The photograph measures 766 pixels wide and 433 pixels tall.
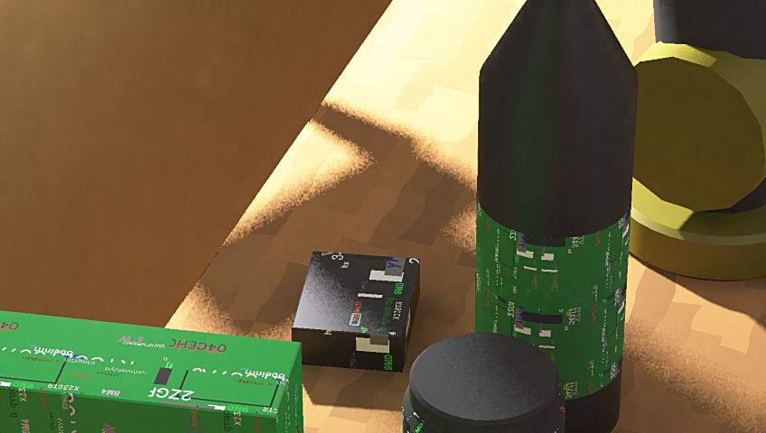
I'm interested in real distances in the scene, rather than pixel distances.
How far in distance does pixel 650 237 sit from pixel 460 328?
0.464 feet

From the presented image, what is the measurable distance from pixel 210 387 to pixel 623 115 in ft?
1.27

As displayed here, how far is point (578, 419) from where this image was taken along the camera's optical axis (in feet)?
5.01

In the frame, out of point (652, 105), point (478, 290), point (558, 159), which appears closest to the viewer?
point (558, 159)

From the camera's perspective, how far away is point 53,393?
3.685 ft

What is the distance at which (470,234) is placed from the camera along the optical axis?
1.73m

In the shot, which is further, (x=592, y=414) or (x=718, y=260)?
(x=718, y=260)

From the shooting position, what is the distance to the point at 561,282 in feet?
4.82

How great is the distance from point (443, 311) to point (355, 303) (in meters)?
0.07

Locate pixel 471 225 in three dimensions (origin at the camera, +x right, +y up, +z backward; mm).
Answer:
(58, -6, -1737)

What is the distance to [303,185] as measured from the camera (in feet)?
5.83

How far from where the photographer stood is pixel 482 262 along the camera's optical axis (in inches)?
58.84

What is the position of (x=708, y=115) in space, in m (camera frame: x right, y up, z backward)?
(0.202, 0.063, -1.622)

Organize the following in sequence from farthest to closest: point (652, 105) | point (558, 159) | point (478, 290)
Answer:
1. point (652, 105)
2. point (478, 290)
3. point (558, 159)

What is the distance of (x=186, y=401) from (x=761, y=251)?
25.27 inches

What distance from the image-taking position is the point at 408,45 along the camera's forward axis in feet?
6.33

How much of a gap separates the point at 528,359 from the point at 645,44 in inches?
22.13

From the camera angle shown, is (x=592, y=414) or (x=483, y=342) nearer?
(x=483, y=342)

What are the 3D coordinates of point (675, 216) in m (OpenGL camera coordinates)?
(0.188, 0.000, -1.682)

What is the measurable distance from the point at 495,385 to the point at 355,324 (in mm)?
215

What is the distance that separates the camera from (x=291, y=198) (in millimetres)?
1764

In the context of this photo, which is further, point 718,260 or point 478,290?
point 718,260

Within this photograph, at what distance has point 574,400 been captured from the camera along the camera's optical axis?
59.81 inches
